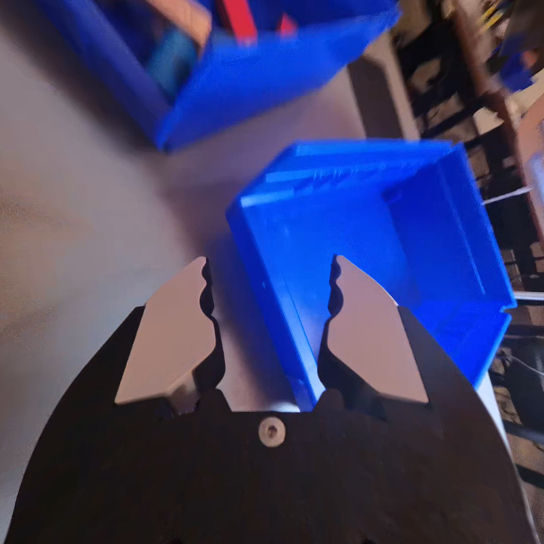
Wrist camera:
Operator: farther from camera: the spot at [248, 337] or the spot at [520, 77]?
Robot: the spot at [520, 77]
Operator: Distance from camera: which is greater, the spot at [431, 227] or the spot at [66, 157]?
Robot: the spot at [431, 227]
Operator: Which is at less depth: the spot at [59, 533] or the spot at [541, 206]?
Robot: the spot at [59, 533]
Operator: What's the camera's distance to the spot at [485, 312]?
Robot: around 27.6 cm
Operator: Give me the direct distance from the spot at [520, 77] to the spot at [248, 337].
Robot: around 212.1 cm
